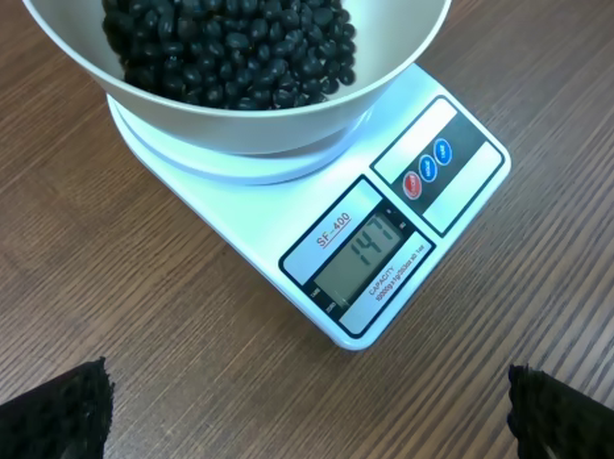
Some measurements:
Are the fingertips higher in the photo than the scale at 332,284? no
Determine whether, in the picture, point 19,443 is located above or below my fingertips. below
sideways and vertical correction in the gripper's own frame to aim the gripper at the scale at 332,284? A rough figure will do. 1 centimetre to the right, 4 centimetres down
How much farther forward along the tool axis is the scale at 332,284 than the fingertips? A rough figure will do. 11 centimetres
